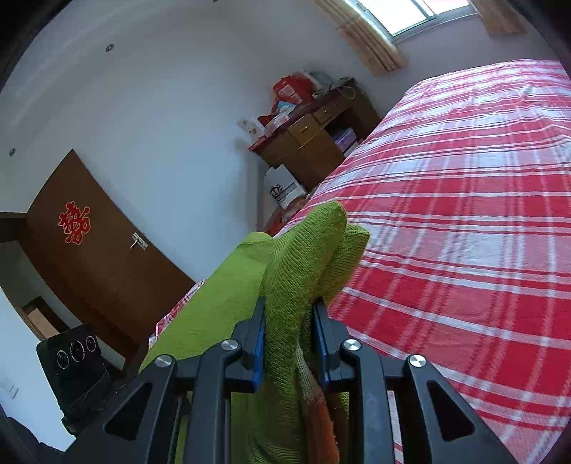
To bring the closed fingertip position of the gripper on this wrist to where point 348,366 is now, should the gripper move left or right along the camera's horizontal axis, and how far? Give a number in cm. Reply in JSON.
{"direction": "right", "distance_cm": 2.1}

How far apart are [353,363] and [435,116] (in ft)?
1.94

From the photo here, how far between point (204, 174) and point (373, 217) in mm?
1730

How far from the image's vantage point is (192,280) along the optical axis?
5.400 ft

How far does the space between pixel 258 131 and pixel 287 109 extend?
315 millimetres

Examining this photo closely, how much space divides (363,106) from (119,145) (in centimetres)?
225.3

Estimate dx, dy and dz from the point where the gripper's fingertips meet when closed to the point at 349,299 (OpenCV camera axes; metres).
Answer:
(0.067, 0.023, 0.099)

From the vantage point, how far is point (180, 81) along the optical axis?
1.44m

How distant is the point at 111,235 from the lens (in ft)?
4.17

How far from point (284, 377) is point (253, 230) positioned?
1917 mm

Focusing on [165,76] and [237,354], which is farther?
[165,76]

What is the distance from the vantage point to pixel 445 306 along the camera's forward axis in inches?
5.78

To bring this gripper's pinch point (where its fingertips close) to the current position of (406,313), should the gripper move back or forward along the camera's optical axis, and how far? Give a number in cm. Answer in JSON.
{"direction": "forward", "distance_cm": 4.2}

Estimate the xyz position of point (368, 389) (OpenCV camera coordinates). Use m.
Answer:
(0.025, 0.045, 0.054)

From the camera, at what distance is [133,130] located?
52.47 inches

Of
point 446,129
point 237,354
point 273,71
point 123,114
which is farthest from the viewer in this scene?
point 273,71

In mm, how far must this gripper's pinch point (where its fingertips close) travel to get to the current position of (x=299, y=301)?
39

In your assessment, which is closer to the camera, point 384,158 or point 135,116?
point 384,158

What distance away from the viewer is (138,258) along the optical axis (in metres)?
1.41

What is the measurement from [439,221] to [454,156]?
144mm

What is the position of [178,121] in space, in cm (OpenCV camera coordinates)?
(-94.8, -107.7, 152.1)

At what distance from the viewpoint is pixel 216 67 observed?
1.56 meters

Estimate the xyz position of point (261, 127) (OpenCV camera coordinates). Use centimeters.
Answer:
(-22.4, -101.3, 168.1)

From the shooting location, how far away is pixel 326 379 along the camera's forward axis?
66mm

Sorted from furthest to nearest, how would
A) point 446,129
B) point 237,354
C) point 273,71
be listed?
point 273,71 → point 446,129 → point 237,354

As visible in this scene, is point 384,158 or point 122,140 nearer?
point 384,158

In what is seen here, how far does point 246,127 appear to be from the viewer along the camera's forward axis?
1.67 m
